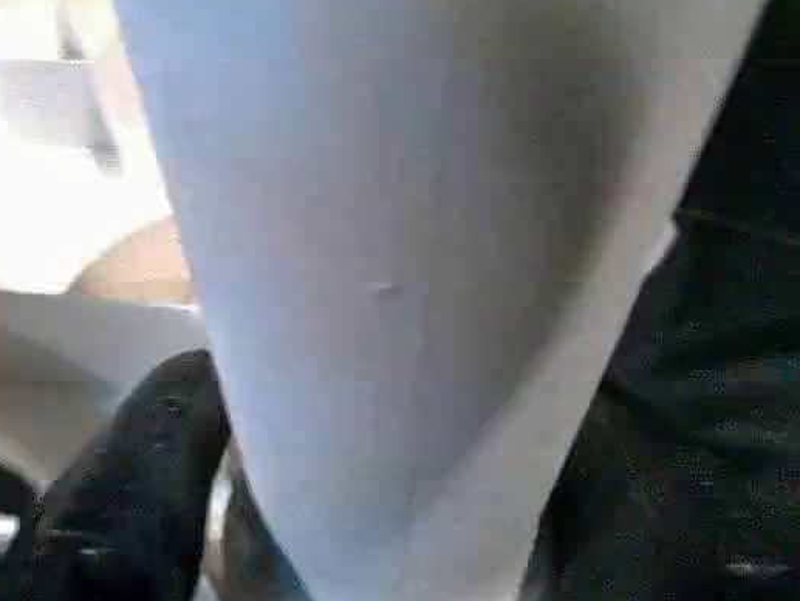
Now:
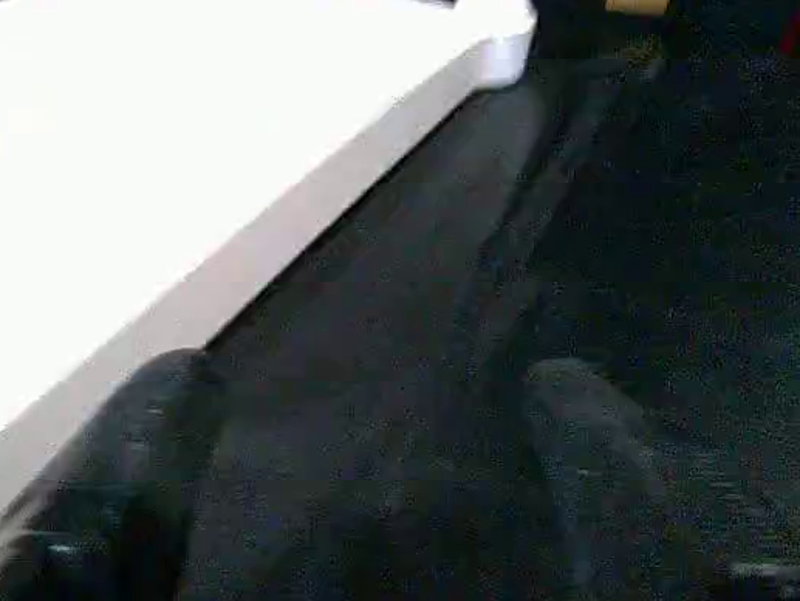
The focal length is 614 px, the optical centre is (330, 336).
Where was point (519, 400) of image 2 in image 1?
out of view
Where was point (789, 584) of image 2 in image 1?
on the gripper
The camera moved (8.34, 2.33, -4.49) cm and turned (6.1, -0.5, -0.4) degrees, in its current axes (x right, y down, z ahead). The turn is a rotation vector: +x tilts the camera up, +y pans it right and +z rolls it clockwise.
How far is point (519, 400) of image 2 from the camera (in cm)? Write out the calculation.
In image 1: out of view, so can't triangulate
Depth by eye ≈ 18.6 cm
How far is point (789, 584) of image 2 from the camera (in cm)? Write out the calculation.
In image 1: it moves with the camera, so can't triangulate
Depth by eye ≈ 5.5 cm
